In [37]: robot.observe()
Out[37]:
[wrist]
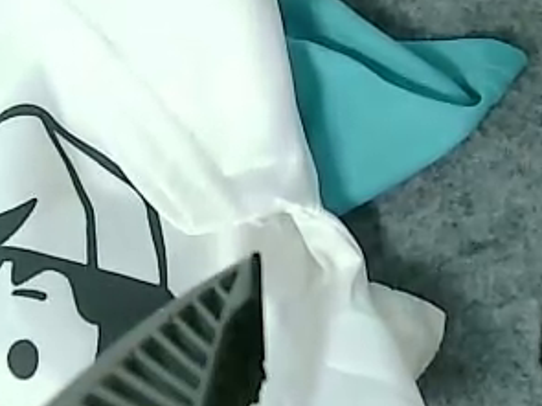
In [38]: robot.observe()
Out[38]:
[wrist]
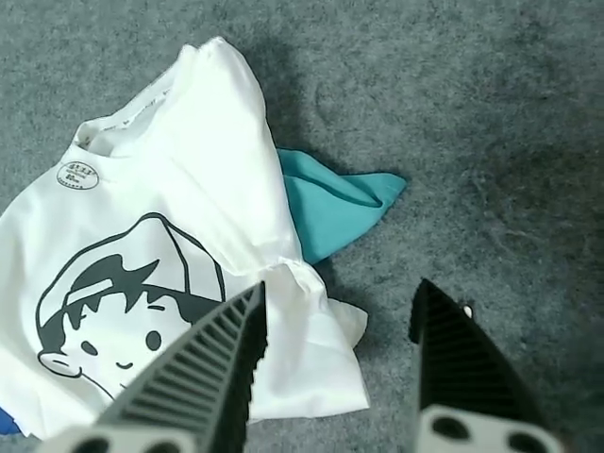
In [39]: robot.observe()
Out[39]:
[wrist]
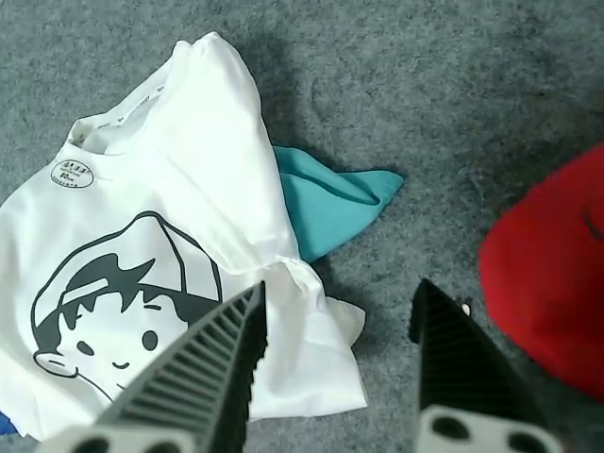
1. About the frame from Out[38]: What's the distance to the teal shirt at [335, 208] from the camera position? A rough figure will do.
The image puts the teal shirt at [335, 208] at a depth of 269 millimeters.
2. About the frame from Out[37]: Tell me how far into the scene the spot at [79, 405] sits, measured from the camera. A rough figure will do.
In camera coordinates, the spot at [79, 405] has a depth of 98 millimeters.
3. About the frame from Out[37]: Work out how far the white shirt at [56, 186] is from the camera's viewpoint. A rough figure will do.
The distance between the camera and the white shirt at [56, 186] comes out to 263 millimeters.
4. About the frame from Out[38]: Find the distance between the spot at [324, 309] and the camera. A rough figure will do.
Judging by eye, the spot at [324, 309] is 254 millimeters from the camera.
